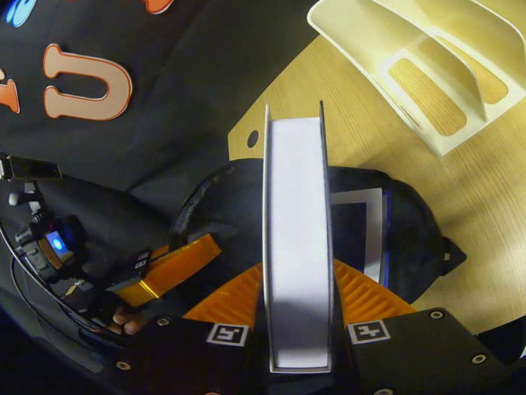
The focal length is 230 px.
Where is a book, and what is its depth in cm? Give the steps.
Pixel: (297, 220)
Opposite edges: (262, 243), (331, 240)
Span in the image = sqrt((331 - 262)^2 + (243 - 240)^2) = 69 px
Real span: about 3.6 cm
Distance from the camera = focal length * real span / span in the image = 230 * 3.6 / 69 = 12.0 cm
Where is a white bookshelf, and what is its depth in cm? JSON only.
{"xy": [443, 37], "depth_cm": 27.7}
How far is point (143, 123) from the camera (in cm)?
59.7
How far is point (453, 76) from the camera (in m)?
0.259
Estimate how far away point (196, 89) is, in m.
0.565
